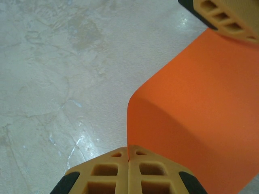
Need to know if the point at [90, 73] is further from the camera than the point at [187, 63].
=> yes
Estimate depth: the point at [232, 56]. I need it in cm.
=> around 13.4 cm
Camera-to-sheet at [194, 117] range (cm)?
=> around 13.0 cm
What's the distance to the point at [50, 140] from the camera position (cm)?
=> around 17.0 cm
